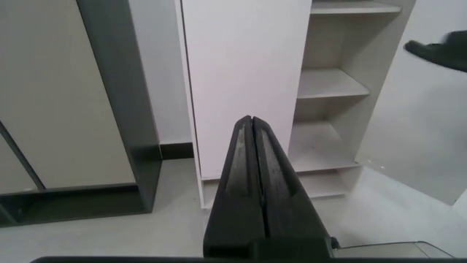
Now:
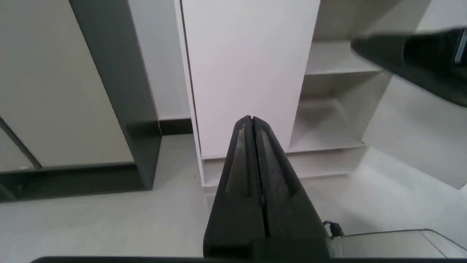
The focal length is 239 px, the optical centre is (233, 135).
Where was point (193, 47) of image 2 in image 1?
[194, 74]
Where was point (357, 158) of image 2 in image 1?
[352, 178]
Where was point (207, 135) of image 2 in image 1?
[207, 156]
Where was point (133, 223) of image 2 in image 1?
[133, 246]
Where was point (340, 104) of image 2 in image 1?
[333, 126]
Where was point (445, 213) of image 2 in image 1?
[443, 232]
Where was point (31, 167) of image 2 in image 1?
[35, 189]
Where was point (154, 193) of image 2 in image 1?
[154, 217]
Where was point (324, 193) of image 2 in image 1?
[322, 214]
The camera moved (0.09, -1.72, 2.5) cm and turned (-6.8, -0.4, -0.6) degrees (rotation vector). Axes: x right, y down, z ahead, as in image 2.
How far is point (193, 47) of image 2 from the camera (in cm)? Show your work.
In image 1: (194, 74)
Lens distortion: small
Without the rotation = (194, 74) rotated by (6.8, 0.4, 0.6) degrees = (195, 42)
Shift in y = 42 - 47 = -5 px, too small to triangulate
Depth by eye ~ 37.3 cm
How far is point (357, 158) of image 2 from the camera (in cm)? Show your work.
In image 1: (352, 178)
Lens distortion: small
Without the rotation = (352, 178) rotated by (6.8, 0.4, 0.6) degrees = (352, 151)
Shift in y = 151 - 158 = -7 px, too small to triangulate
Depth by eye ~ 61.9 cm
